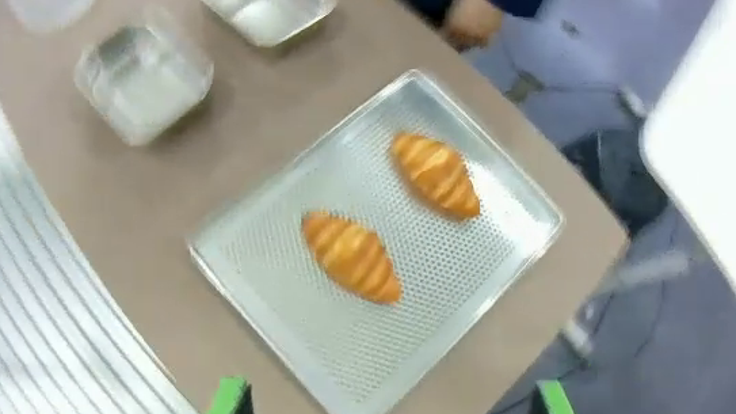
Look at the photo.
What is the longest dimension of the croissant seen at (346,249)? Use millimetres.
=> 129 mm
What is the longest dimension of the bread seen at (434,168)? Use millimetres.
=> 146 mm
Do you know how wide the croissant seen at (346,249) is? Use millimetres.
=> 70 mm
